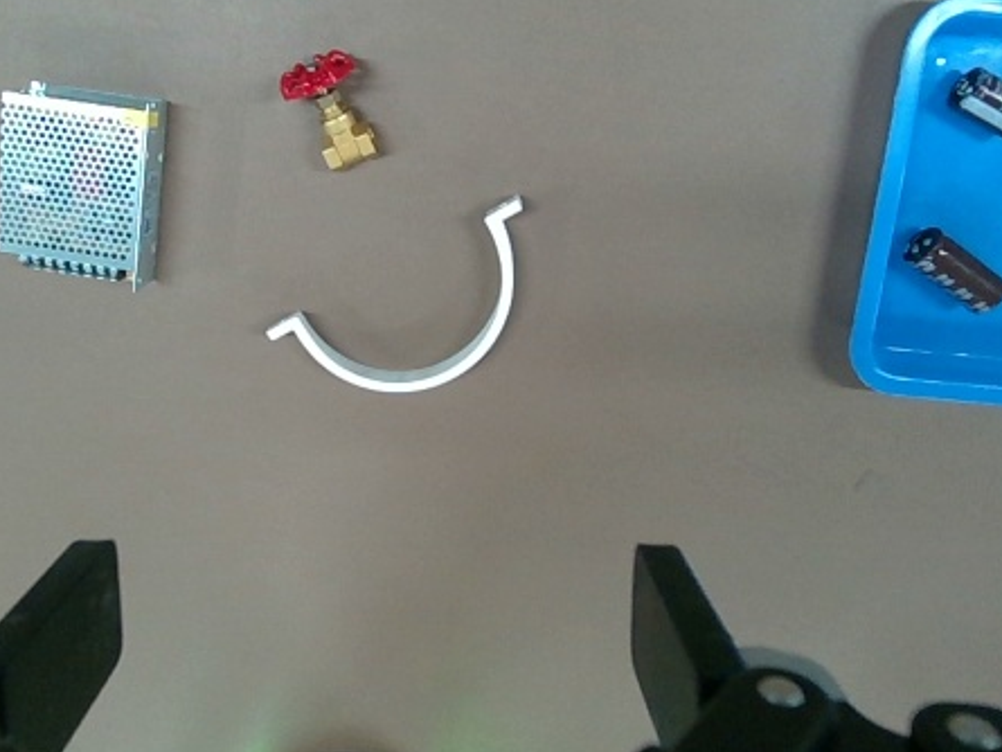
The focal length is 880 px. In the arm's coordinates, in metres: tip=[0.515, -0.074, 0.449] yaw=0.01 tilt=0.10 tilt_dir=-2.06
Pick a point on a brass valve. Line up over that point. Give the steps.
Brass valve: pixel (341, 127)
Where the gripper would land: (447, 237)
Gap right in the picture ≈ -0.067 m
Gap up in the picture ≈ 0.079 m
Picture right, in the arm's axes = (cos(yaw), sin(yaw)) = (cos(0.01), sin(0.01)) = (1.000, 0.010)
Picture up, in the arm's axes = (-sin(yaw), cos(yaw)) = (-0.010, 1.000)
Move = gap right · picture right + gap up · picture up = -0.067 · (1.000, 0.010) + 0.079 · (-0.010, 1.000) = (-0.068, 0.078) m
Target = tip + move = (0.515, -0.074) + (-0.068, 0.078) = (0.447, 0.004) m
Length of the move = √((-0.068)² + 0.078²) = 0.103 m
Lined up already (within 0.02 m)? 0.103 ≥ 0.02, so no
